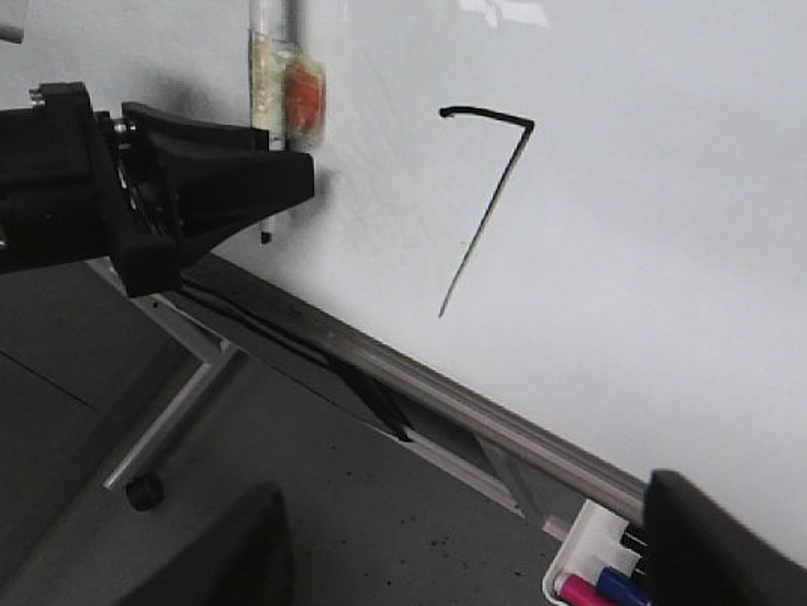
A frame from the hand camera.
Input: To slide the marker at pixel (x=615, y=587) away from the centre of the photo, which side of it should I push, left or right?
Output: Left.
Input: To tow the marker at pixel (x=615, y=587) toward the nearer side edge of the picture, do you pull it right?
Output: Yes.
